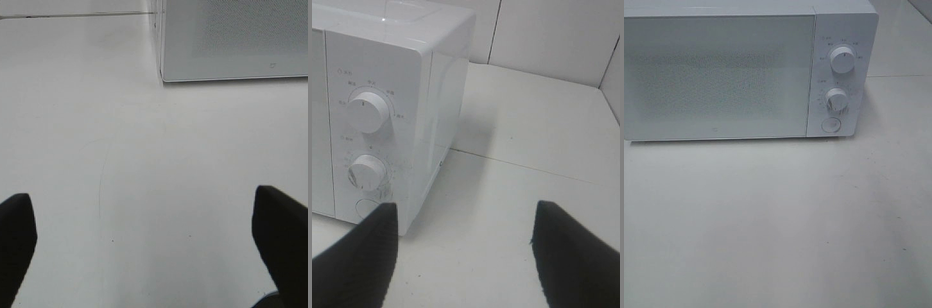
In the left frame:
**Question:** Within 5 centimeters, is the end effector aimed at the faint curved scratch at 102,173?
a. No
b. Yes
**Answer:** a.

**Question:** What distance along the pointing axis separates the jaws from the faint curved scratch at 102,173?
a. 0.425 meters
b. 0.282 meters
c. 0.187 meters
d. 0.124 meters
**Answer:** b.

